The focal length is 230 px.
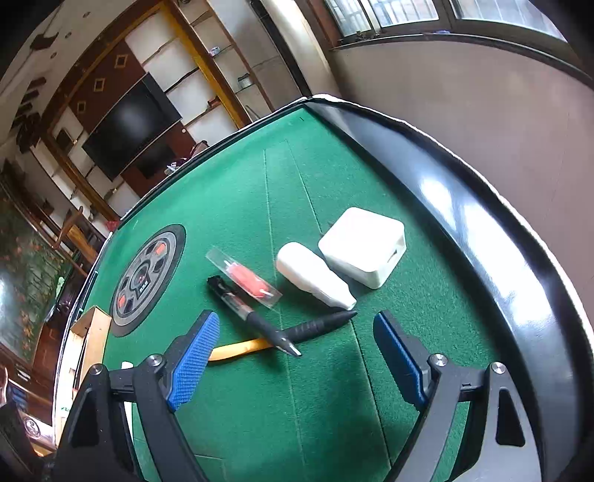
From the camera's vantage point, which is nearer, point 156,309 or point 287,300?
point 287,300

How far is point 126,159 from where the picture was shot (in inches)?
77.02

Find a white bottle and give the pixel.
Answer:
[314, 274]

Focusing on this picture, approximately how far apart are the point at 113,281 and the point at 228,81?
217.1 centimetres

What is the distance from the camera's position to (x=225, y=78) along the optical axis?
5.480 feet

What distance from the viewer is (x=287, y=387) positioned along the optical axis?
13.0 cm

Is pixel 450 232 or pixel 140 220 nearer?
pixel 450 232

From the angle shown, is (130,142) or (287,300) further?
(130,142)

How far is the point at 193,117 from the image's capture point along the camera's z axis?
194.5 centimetres

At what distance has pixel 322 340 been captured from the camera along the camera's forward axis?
14.2 cm

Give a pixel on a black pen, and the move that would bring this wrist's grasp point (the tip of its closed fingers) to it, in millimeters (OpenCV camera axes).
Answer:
(256, 319), offset (-30, 14, 30)

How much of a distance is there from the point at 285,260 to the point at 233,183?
0.260 meters

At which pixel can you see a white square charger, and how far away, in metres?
(362, 245), 0.145 metres

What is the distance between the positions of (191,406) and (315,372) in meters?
0.114

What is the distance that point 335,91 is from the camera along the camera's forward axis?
1645mm

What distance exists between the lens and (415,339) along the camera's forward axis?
80 millimetres

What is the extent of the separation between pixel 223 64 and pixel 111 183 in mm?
2032

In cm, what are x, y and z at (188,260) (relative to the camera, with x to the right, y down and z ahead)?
(-14.2, 1.4, 27.7)

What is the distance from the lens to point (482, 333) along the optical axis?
0.098 m

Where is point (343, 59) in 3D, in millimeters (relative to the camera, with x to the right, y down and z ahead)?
(374, -1526, 1323)
